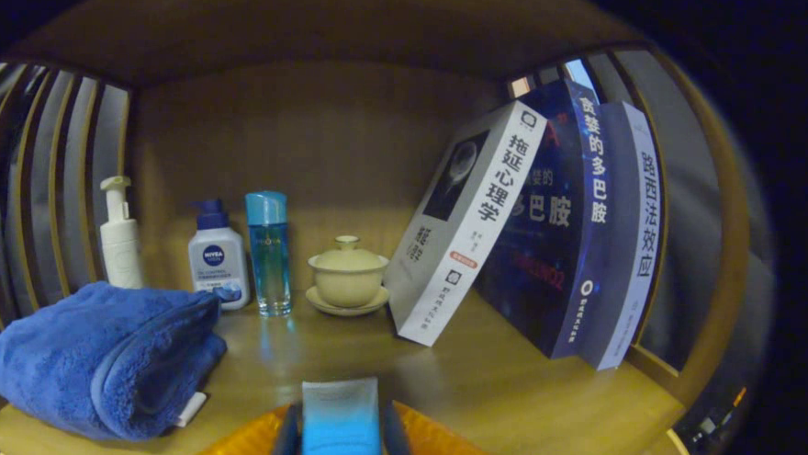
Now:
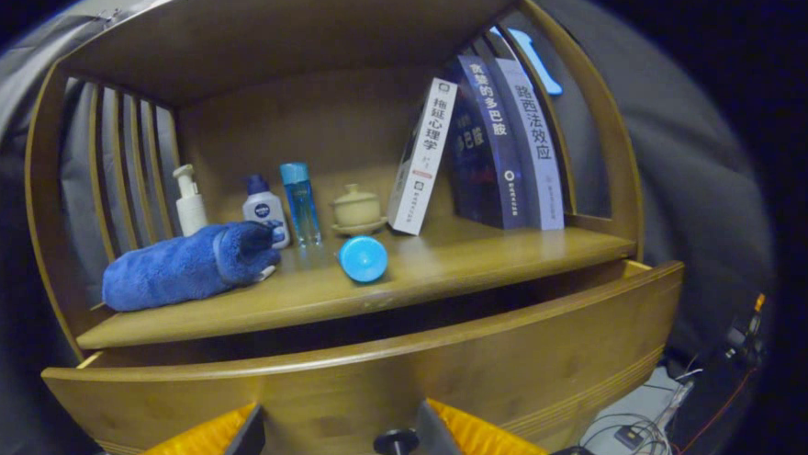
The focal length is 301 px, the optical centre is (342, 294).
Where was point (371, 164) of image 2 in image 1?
[378, 202]
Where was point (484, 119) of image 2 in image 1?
[584, 191]
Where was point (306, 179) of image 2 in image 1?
[281, 220]
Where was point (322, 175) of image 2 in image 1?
[308, 209]
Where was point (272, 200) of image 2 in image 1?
[229, 242]
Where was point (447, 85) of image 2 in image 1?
[534, 116]
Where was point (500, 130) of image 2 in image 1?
[600, 214]
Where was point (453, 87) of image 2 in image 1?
[541, 122]
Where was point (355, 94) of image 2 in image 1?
[380, 99]
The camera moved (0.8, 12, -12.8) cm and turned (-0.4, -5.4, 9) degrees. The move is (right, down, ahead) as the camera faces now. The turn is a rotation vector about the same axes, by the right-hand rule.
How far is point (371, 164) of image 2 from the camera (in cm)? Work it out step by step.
Same point in image 1: (378, 202)
Lens distortion: too large to triangulate
Depth ≈ 48.6 cm
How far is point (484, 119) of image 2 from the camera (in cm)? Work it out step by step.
Same point in image 1: (584, 191)
Lens distortion: too large to triangulate
Depth ≈ 26.4 cm
